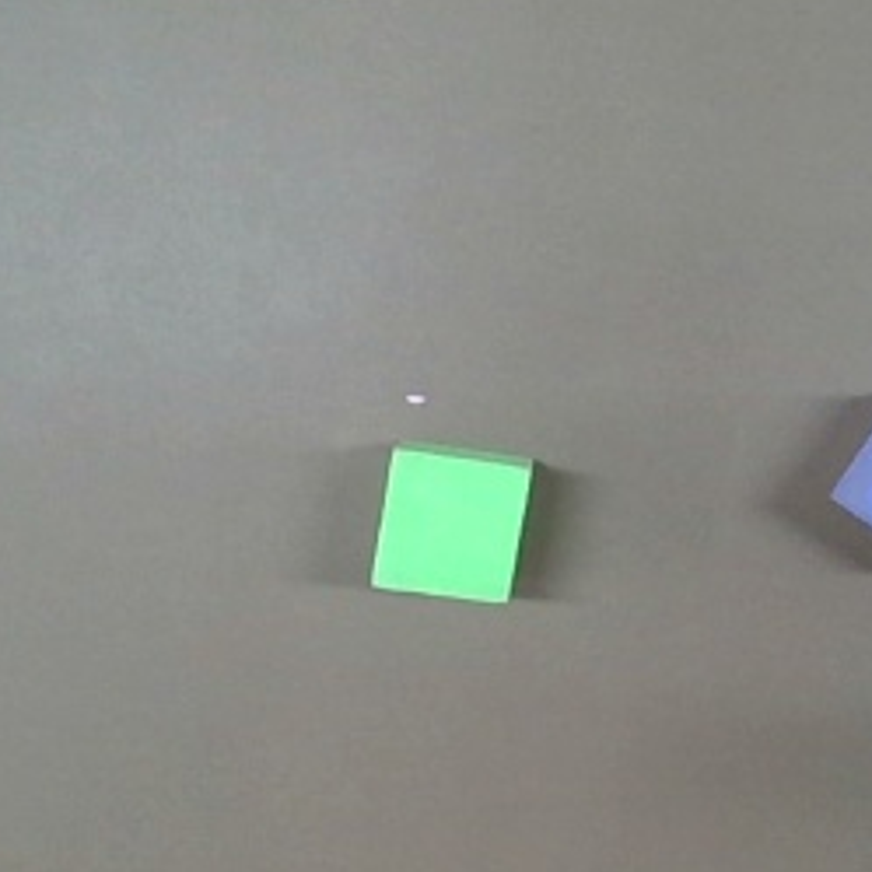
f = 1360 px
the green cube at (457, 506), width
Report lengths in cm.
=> 6.0 cm
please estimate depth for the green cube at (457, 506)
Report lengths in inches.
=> 22.8 in
